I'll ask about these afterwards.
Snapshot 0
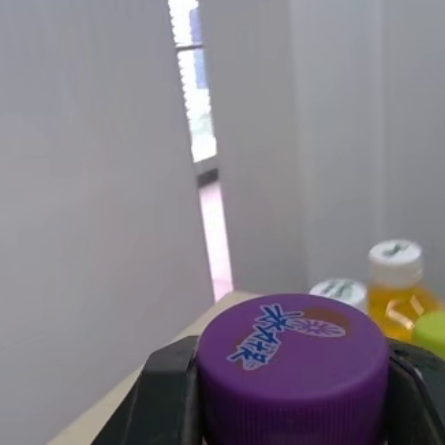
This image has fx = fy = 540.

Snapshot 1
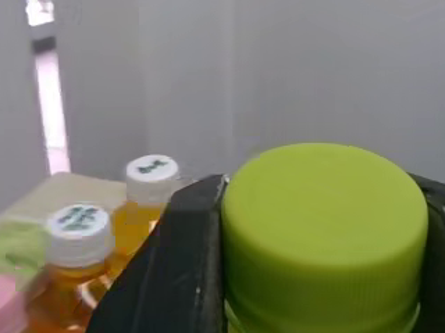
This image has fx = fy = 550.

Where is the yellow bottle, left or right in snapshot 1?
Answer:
Left.
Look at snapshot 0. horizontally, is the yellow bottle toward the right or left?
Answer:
Right.
